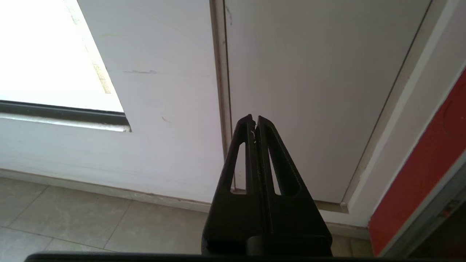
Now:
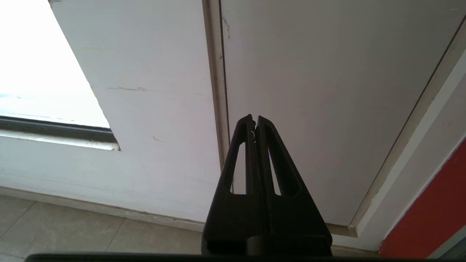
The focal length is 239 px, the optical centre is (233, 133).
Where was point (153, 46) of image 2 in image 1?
[164, 32]
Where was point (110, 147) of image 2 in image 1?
[122, 129]
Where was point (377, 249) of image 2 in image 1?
[366, 225]
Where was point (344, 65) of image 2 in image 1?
[331, 48]
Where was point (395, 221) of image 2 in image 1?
[382, 195]
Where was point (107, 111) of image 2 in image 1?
[121, 94]
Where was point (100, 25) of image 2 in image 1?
[119, 14]
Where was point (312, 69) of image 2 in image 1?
[304, 52]
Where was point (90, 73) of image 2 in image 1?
[107, 58]
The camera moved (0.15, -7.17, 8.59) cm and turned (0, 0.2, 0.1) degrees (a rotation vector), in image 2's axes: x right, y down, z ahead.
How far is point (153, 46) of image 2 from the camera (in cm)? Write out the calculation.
Match in image 1: (164, 32)
Lens distortion: small
With the camera's turn undone = (164, 32) rotated by (0, -0.2, -0.1) degrees = (163, 32)
Shift in y = 32 − 46 = -14 px
Pixels from centre = 32 − 133 = -101 px
Depth = (focal length × move down − pixels from centre × move ahead) ÷ shift = (239 × (-7.17) − (-101) × 8.59) ÷ (-14) = (-1713.63 − (-867.59)) ÷ (-14) = -846.04 ÷ (-14) = 60.4 cm
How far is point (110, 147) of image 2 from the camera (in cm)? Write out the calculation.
Match in image 1: (122, 129)
Lens distortion: small
With the camera's turn undone = (122, 129) rotated by (0, -0.2, -0.1) degrees = (121, 129)
Shift in y = 129 − 147 = -18 px
Pixels from centre = 129 − 133 = -4 px
Depth = (focal length × move down − pixels from centre × move ahead) ÷ shift = (239 × (-7.17) − (-4) × 8.59) ÷ (-18) = (-1713.63 − (-34.36)) ÷ (-18) = -1679.27 ÷ (-18) = 93.3 cm
